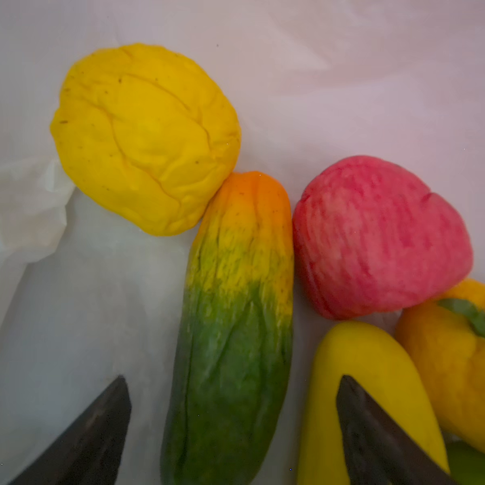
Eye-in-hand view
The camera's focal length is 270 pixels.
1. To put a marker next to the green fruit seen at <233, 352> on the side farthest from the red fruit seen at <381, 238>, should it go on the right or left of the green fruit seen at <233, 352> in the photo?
left
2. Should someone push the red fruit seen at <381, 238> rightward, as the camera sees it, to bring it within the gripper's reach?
no
